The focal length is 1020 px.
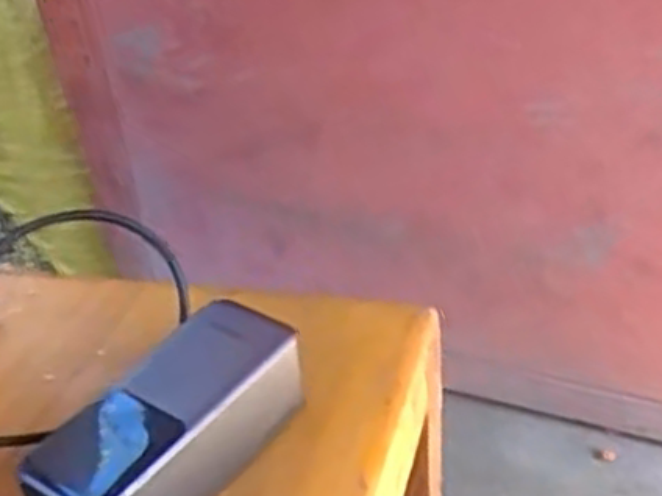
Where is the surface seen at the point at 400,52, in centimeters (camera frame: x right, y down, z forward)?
(5.9, -16.2, 84.5)

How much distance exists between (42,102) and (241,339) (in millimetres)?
678

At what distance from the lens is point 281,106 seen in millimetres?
933

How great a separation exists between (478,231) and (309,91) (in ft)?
0.64

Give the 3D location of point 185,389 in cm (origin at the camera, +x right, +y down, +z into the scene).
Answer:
(-6.4, 6.3, 46.2)

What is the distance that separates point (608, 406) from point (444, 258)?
220 millimetres

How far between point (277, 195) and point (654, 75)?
386mm

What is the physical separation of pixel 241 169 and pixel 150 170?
98mm

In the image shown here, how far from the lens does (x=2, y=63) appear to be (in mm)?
1078

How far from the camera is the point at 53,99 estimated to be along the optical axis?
1.07 m

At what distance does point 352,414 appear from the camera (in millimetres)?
495

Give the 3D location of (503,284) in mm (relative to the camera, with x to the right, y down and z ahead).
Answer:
(160, 34, 929)

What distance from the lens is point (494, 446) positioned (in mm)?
1021

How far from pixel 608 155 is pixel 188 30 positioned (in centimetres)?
38.9

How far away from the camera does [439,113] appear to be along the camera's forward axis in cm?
86.3

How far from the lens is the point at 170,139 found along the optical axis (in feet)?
3.26

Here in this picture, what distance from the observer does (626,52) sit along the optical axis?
0.74 m

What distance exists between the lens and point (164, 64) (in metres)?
0.96
